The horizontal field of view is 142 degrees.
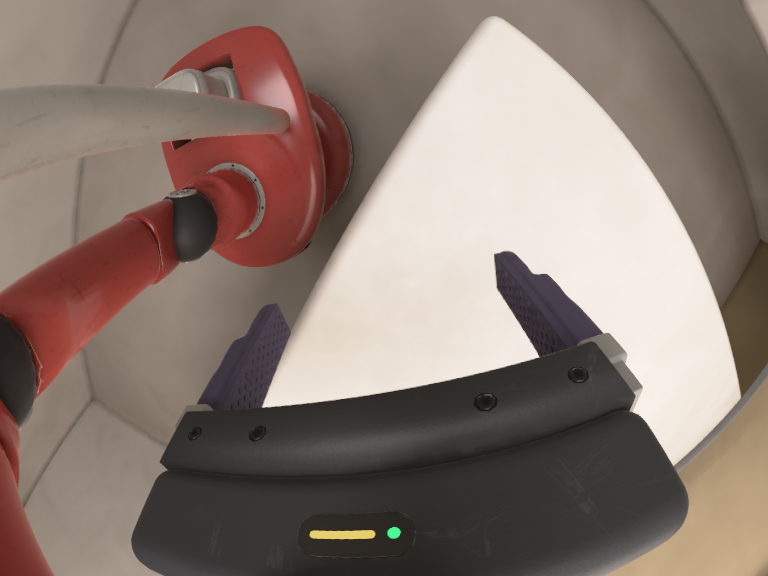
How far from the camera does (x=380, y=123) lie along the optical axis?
89.9cm

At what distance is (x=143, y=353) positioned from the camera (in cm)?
137.4

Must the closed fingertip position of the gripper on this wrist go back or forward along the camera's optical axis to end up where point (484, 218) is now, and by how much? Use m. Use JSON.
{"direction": "forward", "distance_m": 0.150}

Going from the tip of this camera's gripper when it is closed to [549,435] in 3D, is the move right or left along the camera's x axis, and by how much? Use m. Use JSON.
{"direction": "right", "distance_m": 0.029}

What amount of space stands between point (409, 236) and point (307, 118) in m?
0.377

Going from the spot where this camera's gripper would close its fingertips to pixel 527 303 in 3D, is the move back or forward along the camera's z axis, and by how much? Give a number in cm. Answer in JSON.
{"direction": "back", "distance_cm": 4.8}

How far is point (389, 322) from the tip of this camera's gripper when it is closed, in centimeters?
21.2

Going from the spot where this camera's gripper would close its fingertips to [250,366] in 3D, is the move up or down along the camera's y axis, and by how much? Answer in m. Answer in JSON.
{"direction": "down", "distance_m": 0.028}

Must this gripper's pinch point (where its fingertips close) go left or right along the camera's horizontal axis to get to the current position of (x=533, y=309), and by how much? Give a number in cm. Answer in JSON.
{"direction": "right", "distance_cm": 5.2}

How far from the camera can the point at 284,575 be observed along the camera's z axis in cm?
3.1

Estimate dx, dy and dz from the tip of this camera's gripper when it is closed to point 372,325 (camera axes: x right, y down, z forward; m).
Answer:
(-0.015, 0.040, 0.211)

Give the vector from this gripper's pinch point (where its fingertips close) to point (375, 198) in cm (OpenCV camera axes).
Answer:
(-0.9, -9.2, 14.4)

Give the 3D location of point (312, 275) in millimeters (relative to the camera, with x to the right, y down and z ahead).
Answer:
(-271, -47, 1151)

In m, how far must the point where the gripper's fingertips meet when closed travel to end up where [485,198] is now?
0.197

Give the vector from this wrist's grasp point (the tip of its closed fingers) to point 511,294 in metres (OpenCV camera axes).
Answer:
(0.054, -0.001, -0.027)

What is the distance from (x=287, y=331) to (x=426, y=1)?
43.55 inches

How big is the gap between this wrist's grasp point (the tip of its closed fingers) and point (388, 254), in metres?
0.174

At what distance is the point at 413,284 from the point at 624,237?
282 mm

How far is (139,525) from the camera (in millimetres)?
38

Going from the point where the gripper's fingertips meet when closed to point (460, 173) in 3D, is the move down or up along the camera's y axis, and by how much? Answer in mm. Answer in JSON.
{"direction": "up", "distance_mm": 116}
